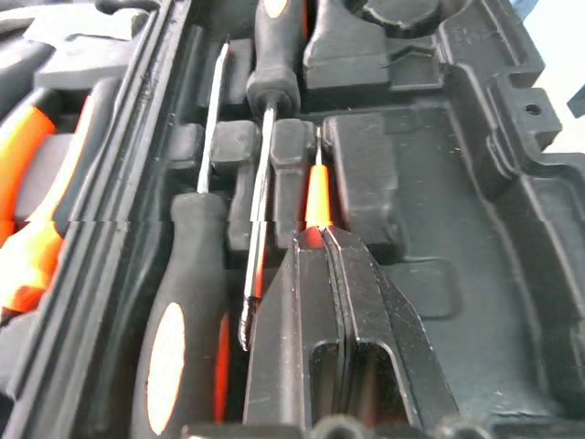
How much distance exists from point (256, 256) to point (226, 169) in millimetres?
38

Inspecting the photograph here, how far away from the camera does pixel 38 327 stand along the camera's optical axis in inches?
3.85

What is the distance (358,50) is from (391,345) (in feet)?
0.40

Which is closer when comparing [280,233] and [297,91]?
[280,233]

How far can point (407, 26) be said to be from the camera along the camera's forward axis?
162mm

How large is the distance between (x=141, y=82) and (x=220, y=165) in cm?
5.6

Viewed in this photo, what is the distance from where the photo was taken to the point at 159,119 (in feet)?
0.45

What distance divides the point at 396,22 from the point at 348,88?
4.6 cm

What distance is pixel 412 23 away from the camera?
0.532 feet

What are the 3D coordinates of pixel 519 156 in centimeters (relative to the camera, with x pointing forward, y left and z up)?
(10.9, -6.9, 2.0)

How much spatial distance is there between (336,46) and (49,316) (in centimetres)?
14.1

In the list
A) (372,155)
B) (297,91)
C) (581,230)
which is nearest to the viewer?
(581,230)

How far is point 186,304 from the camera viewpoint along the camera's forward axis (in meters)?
0.10

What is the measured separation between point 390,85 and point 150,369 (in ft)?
0.44

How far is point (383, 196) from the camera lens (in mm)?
110

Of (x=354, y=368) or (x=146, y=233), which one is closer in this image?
(x=354, y=368)

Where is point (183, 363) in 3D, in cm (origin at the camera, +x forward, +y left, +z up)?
(8.9, 2.7, -3.6)

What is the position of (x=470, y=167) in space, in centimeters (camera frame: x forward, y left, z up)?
(13.0, -6.4, 1.9)

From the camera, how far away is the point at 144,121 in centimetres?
13.7

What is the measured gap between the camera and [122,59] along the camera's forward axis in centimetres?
16.4

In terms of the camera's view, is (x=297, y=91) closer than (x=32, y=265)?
No

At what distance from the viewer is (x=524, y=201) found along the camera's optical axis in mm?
108

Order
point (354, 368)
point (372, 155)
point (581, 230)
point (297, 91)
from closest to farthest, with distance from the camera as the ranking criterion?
point (354, 368) → point (581, 230) → point (372, 155) → point (297, 91)
